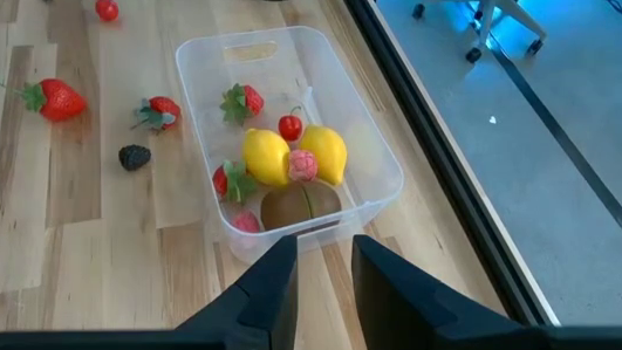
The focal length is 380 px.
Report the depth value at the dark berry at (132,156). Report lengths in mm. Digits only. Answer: 328
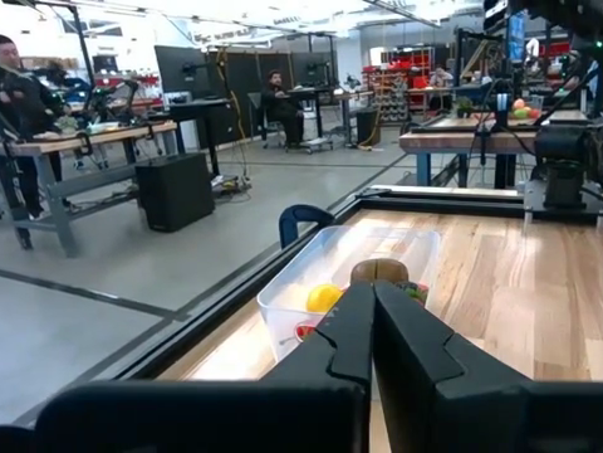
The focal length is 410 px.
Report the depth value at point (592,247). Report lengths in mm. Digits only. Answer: 531
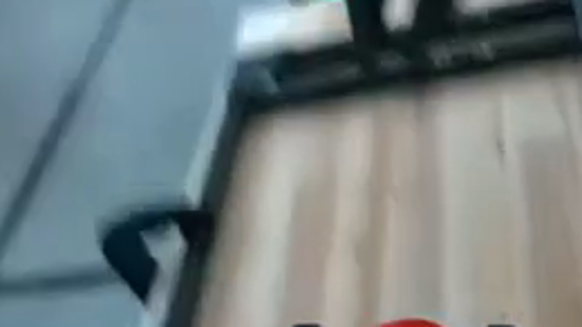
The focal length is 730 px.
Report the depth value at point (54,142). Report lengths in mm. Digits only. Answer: 2513
